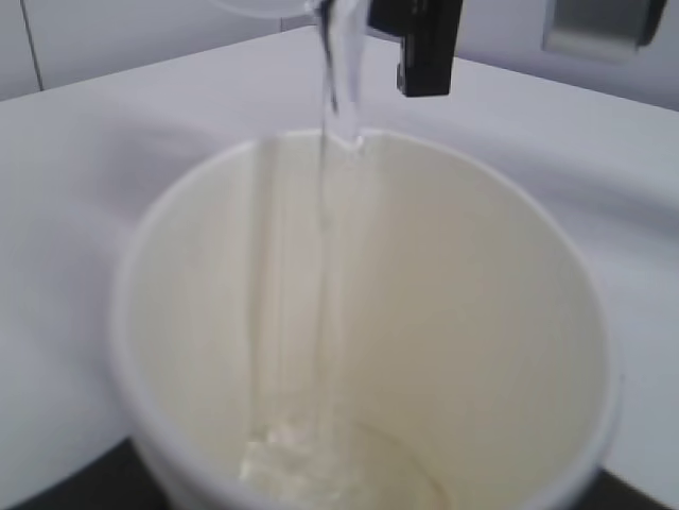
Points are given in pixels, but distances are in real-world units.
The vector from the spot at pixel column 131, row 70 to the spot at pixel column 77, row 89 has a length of 2.3 in.
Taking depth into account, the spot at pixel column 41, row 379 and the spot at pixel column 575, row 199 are 12.0 in apart.
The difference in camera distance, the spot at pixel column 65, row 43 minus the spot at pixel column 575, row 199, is 2.9 in.
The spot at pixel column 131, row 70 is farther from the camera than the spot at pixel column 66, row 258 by 8.4 in.
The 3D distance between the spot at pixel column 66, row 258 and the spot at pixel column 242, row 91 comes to 9.6 in.
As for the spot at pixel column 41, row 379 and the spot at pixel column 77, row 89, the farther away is the spot at pixel column 77, row 89.
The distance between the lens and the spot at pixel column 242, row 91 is 17.1 in.
